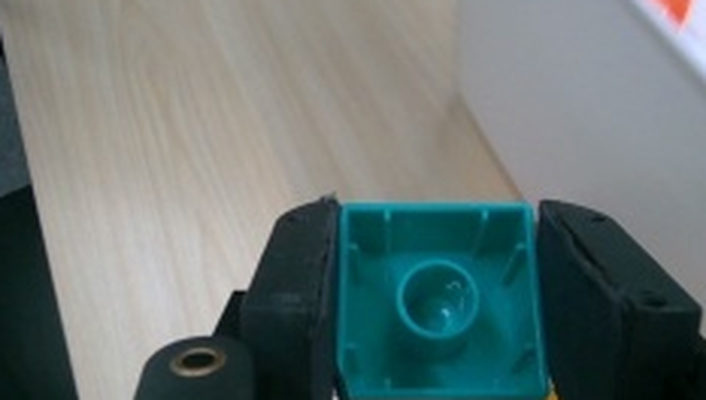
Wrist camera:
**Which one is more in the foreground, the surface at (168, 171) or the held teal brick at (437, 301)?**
held teal brick at (437, 301)

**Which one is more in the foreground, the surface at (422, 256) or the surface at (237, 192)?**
surface at (422, 256)

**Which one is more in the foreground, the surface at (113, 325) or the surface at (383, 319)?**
surface at (383, 319)

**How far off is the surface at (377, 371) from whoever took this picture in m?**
0.094

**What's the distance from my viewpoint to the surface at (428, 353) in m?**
0.092

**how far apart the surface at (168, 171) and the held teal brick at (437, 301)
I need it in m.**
0.238

